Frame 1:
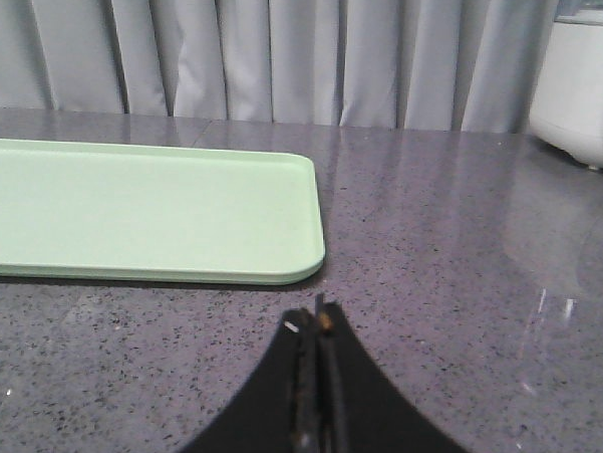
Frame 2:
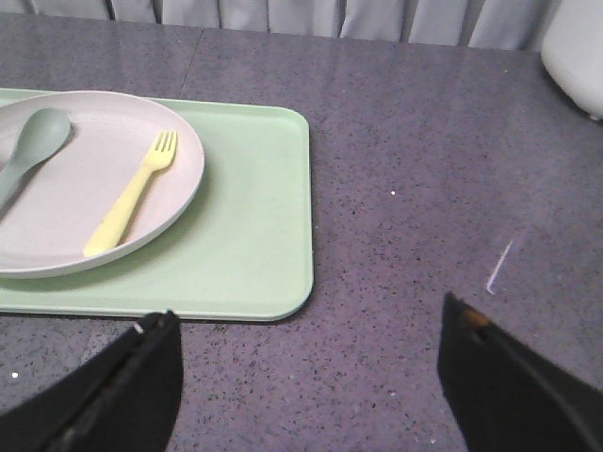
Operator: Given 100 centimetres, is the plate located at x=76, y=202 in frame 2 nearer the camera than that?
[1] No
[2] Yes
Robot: 2
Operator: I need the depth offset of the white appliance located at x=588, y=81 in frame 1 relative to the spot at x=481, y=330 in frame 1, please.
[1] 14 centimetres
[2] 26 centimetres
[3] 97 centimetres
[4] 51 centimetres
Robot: 2
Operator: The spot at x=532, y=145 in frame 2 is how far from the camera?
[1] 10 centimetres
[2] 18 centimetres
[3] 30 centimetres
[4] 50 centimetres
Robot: 4
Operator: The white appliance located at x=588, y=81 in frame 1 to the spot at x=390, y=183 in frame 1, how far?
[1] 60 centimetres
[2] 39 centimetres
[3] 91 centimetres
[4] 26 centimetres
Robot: 4
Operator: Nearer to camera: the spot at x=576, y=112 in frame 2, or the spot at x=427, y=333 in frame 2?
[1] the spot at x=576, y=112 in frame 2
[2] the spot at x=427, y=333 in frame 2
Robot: 2
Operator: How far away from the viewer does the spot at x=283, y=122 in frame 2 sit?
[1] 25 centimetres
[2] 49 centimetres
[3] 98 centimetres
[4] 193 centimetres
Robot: 2
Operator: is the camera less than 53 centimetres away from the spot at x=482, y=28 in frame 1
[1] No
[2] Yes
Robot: 1
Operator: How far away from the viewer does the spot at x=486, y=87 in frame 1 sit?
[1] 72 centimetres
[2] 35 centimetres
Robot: 1
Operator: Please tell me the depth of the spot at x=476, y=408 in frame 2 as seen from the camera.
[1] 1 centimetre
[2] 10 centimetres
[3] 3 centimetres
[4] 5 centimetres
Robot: 2
